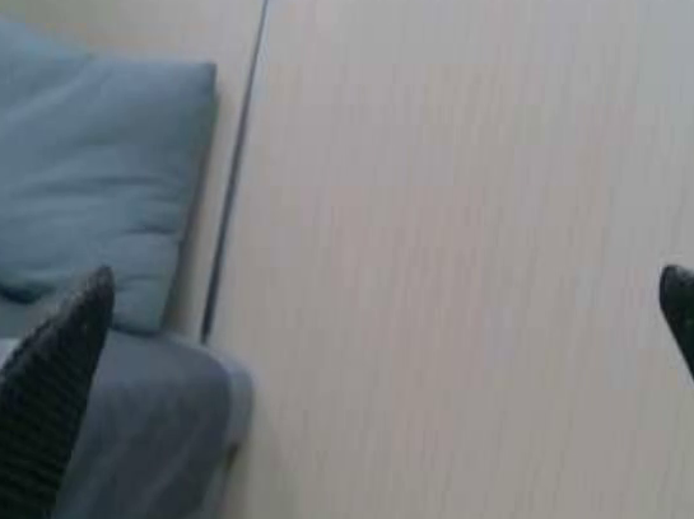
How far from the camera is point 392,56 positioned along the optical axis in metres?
1.052

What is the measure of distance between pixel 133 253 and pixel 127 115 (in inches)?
8.10

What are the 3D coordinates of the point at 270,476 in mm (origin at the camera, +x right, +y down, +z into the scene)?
(-139, 293, 1107)

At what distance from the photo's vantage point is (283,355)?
111.1cm

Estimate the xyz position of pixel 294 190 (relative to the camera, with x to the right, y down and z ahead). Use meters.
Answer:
(-0.096, -0.093, 1.119)

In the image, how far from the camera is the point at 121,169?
1117mm

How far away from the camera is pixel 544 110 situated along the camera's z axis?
0.942 metres

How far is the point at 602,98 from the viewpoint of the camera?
907 mm

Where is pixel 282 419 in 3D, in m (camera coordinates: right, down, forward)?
(-0.118, 0.215, 1.105)

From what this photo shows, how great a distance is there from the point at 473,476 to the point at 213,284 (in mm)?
547

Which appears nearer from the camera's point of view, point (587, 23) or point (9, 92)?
point (587, 23)

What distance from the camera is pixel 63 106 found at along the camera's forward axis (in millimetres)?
1132

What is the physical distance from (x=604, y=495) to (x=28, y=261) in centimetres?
94.0

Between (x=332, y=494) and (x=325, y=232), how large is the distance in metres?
0.339

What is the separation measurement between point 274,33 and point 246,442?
1.868 ft

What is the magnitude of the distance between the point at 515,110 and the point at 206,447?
63.9 cm

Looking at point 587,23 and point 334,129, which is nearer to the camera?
point 587,23

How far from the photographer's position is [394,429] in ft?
3.333

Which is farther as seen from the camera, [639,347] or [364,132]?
[364,132]

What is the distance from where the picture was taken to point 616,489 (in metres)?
0.873

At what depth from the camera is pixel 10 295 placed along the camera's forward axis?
101.6 centimetres
